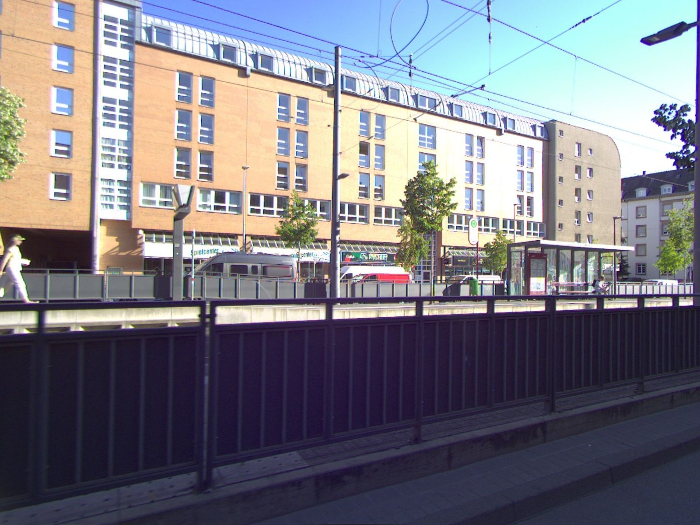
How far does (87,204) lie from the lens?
29.8m

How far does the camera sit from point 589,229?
2125 inches

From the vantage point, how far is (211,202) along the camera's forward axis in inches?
1325

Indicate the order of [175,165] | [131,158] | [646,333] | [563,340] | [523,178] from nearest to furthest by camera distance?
[563,340] < [646,333] < [131,158] < [175,165] < [523,178]

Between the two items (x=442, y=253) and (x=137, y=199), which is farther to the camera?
(x=442, y=253)

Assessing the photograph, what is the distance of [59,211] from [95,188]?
8.48 ft

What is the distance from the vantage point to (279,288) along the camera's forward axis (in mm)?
15739

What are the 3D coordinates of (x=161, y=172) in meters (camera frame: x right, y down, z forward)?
(-13.79, -6.35, 31.92)

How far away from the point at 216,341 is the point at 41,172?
1089 inches

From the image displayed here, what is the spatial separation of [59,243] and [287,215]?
959 inches

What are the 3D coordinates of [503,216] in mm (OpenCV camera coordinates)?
(17327, -4970, 48192)

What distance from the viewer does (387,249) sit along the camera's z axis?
4028 centimetres

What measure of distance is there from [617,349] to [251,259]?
17091 mm

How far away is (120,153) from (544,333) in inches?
1320

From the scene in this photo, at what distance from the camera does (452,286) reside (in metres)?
19.5

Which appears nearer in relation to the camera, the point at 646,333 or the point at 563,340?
the point at 563,340

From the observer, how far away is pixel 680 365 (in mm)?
4780

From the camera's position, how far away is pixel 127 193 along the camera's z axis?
31197mm

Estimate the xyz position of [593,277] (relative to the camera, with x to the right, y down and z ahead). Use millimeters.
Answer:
(13312, 793, 23188)

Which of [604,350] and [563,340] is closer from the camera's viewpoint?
[563,340]

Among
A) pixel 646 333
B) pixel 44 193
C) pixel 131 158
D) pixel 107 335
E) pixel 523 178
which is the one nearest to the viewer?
pixel 646 333

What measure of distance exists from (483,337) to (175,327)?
8.97 m

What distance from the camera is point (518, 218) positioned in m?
49.3
